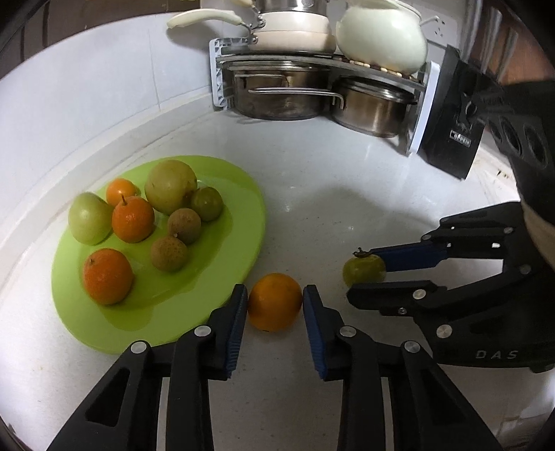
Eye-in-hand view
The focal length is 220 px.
Compare the surface at 214,355 with the surface at 235,196: which one is closer to the camera? Answer in a sentence.
Between the surface at 214,355 and the surface at 235,196, the lens is nearest to the surface at 214,355.
Assess if the surface at 360,253 is at a larger distance from the camera than the surface at 178,332. (yes/no)
yes
Determine whether the surface at 221,341 is positioned farther from the camera than the surface at 365,229. (yes/no)
no
What's the as-the-crow-flies distance from the surface at 178,332 to the surface at 264,401? A rough figure will do. Answer in a sentence.
A string stretched from the surface at 178,332 to the surface at 264,401 would measure 6 centimetres.
Compute the depth of the surface at 264,401 in camera coordinates. A rough figure will do. Answer in a sentence.
The estimated depth of the surface at 264,401 from the camera is 9 centimetres.
Measure the straight-line distance from the surface at 235,196 to the surface at 360,253. A rough figure will do. Answer in a sentence.
The surface at 235,196 and the surface at 360,253 sit about 12 centimetres from each other.
